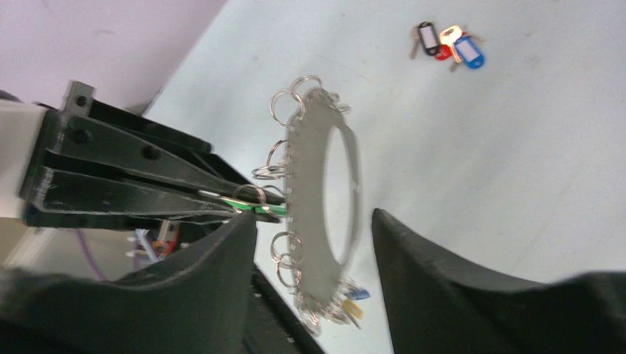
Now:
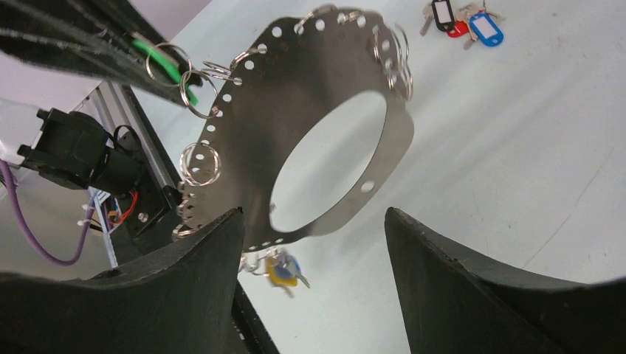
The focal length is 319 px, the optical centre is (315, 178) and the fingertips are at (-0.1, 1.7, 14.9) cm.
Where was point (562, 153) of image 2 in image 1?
[540, 168]
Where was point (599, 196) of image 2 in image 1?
[570, 204]
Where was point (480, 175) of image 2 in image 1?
[474, 191]
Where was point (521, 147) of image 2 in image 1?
[506, 163]
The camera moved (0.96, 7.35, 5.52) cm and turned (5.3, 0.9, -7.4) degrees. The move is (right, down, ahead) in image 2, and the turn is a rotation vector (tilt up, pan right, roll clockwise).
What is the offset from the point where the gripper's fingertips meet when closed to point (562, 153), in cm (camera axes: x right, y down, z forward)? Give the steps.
In image 1: (540, 168)
Lens distortion: small
Without the rotation = (540, 168) rotated by (-5.3, -0.9, 7.4) degrees = (531, 226)
Shift in y = 226 - 153 = 73 px
Pixels from centre = 226 - 178 = 48 px
Depth = (focal length * move down - pixels from centre * move ahead) / shift = (319 * 7.35 - 48 * 5.52) / 73 = (2344.65 - 264.96) / 73 = 2079.69 / 73 = 28.5 cm
Right of the camera: about 22.4 cm
Down from the camera: about -2.2 cm
From the fingertips = (right, down, depth) - fingertips = (22.4, -2.2, 28.5) - (-0.1, 1.7, 14.9) = (22.5, -3.9, 13.6) cm
Between the fingers? no
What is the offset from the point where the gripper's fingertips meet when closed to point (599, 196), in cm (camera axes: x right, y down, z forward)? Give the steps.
In image 1: (570, 204)
Lens distortion: small
Without the rotation = (570, 204) rotated by (-5.3, -0.9, 7.4) degrees = (559, 266)
Shift in y = 266 - 196 = 70 px
Pixels from centre = 266 - 178 = 88 px
Depth = (focal length * move down - pixels from centre * move ahead) / shift = (319 * 7.35 - 88 * 5.52) / 70 = (2344.65 - 485.76) / 70 = 1858.89 / 70 = 26.6 cm
Right of the camera: about 24.0 cm
Down from the camera: about 1.5 cm
From the fingertips = (right, down, depth) - fingertips = (24.0, 1.5, 26.6) - (-0.1, 1.7, 14.9) = (24.1, -0.2, 11.7) cm
Between the fingers? no
